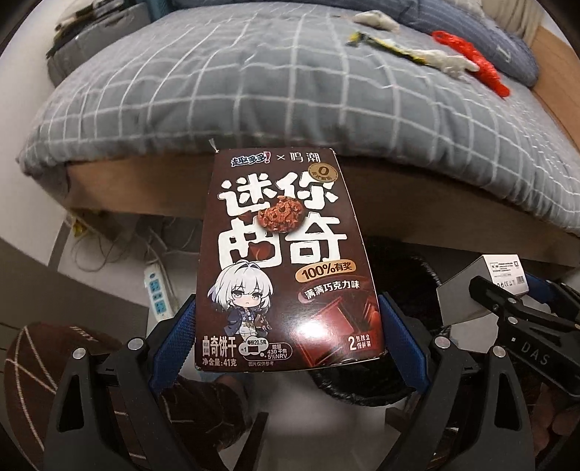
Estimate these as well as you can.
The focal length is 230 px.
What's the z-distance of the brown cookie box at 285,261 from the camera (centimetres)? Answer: 11.4
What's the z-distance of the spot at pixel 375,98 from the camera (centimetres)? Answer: 16.5
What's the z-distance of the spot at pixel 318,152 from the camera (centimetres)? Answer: 16.1
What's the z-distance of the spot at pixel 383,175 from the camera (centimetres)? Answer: 24.3
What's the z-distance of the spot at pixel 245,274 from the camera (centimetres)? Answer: 11.0
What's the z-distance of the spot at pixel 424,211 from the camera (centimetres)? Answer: 29.2
